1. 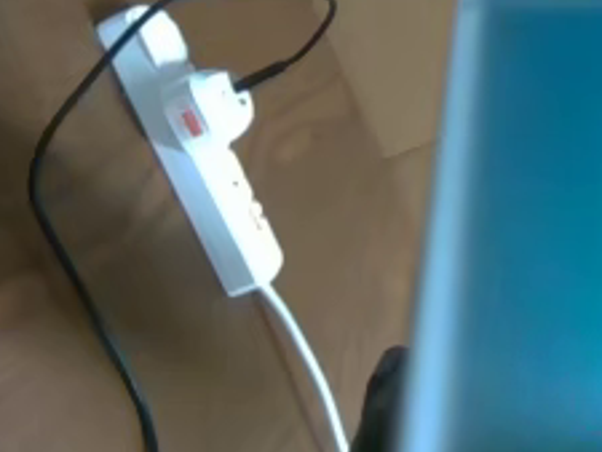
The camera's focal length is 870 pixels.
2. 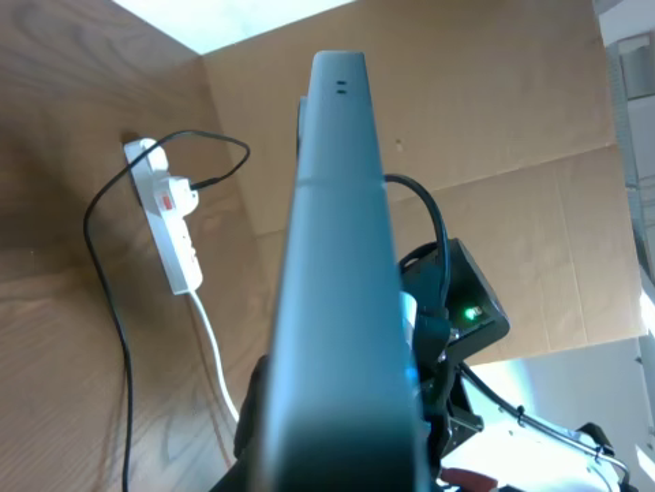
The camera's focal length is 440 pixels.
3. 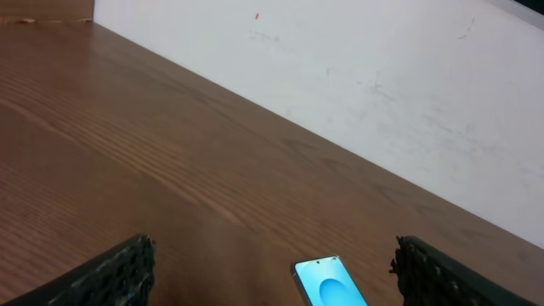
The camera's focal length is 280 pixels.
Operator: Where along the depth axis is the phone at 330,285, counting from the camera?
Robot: 11.5 inches
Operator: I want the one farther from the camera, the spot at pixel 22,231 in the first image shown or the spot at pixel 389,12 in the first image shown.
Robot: the spot at pixel 389,12 in the first image shown
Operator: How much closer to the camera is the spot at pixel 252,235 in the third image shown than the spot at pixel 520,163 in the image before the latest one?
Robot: 23.0 inches
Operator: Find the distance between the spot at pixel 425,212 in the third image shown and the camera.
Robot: 21.3 inches
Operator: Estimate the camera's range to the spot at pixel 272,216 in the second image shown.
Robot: 40.0 inches
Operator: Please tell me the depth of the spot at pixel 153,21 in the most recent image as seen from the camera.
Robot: 23.6 inches
